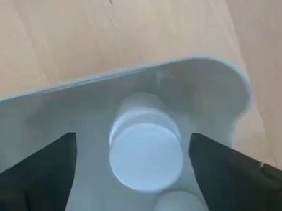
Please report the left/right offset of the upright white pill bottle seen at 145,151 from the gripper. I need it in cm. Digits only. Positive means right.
0.5
